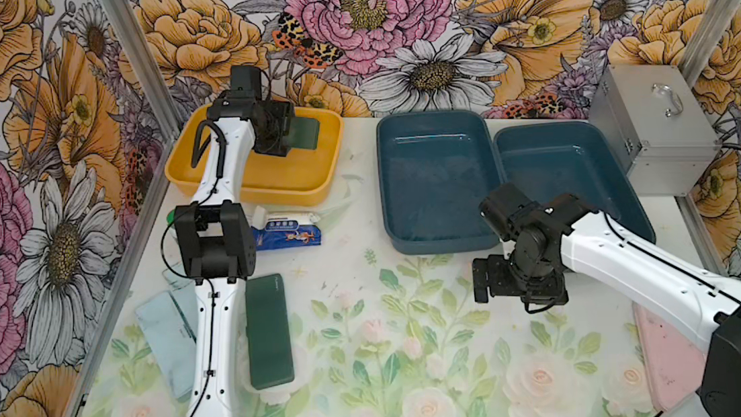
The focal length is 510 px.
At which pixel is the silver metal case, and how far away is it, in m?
(648, 115), 1.047 m
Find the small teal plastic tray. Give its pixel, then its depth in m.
(414, 146), 1.176 m
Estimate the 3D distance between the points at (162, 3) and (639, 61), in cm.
103.2
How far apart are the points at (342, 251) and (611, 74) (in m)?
0.70
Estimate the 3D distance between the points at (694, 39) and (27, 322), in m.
1.34
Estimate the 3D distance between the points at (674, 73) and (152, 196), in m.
1.21
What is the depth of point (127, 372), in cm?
86.3
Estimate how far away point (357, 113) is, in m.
1.26
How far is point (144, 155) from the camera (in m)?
1.14
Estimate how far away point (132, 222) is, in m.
1.09
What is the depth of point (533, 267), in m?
0.69
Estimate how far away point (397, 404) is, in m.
0.83
